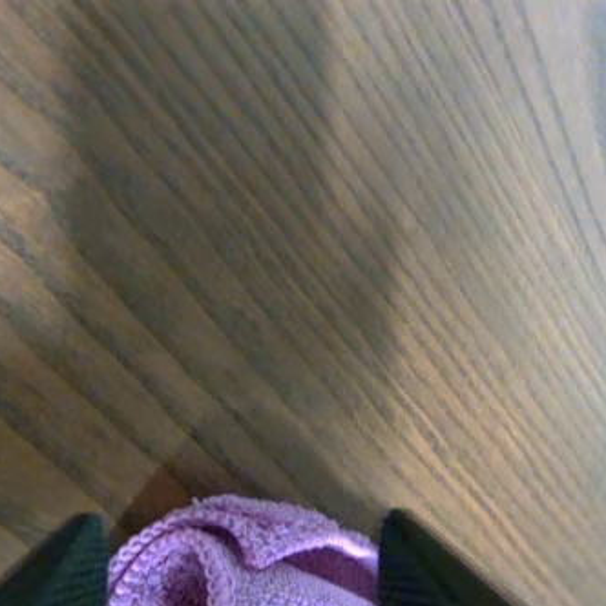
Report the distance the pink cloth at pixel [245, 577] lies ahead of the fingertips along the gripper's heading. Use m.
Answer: 0.007 metres
